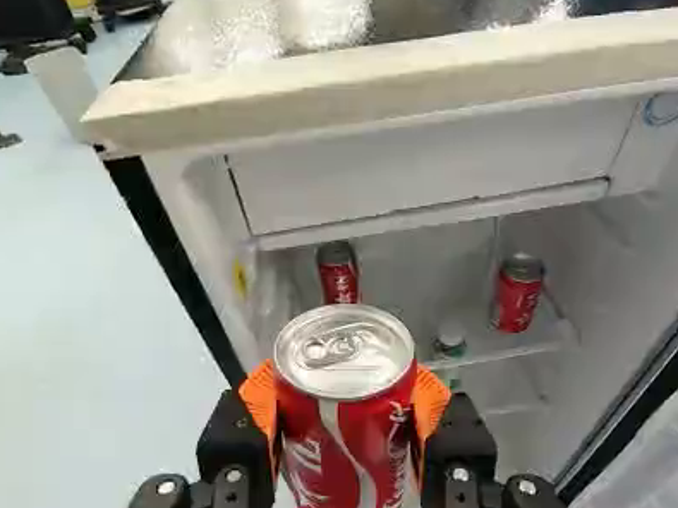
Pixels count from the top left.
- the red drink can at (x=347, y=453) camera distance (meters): 0.17
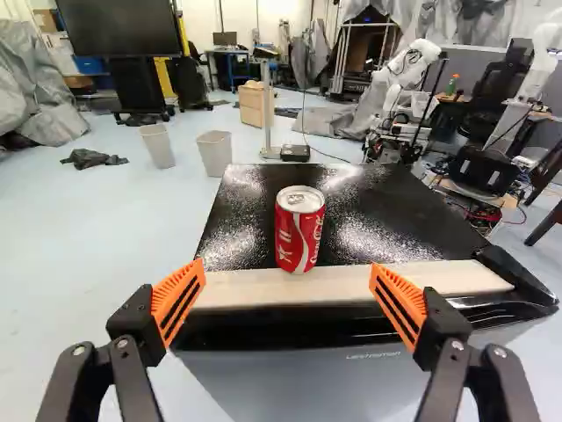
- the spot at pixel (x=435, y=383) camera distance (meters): 0.08
